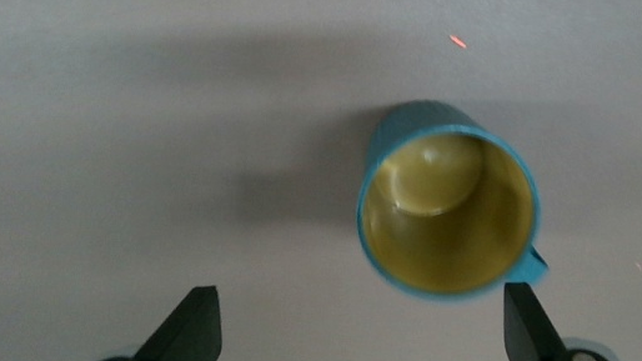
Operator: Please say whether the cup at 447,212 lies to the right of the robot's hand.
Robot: Yep.
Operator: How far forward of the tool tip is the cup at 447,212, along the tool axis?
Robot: 0.143 meters.
